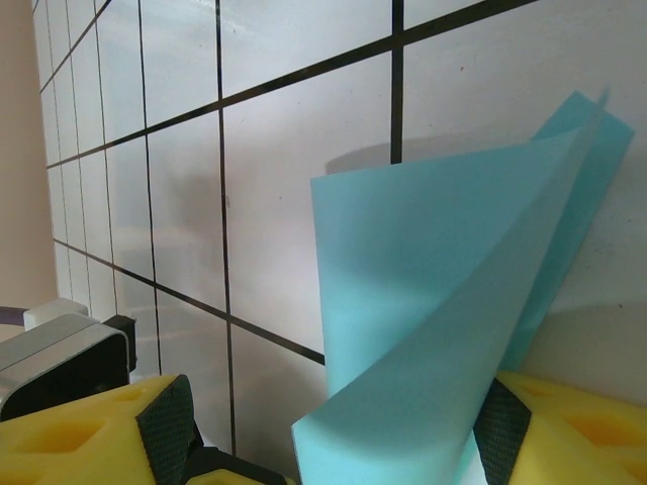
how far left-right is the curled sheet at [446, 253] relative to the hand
right 1.1 inches

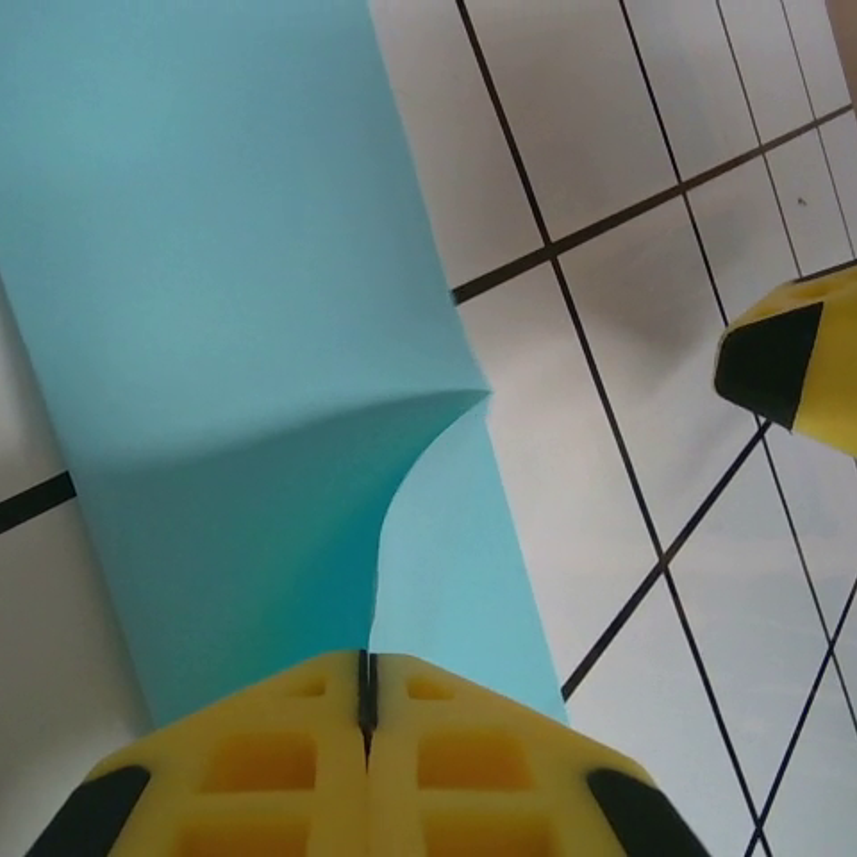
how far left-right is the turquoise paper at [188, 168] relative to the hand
left 1.3 inches

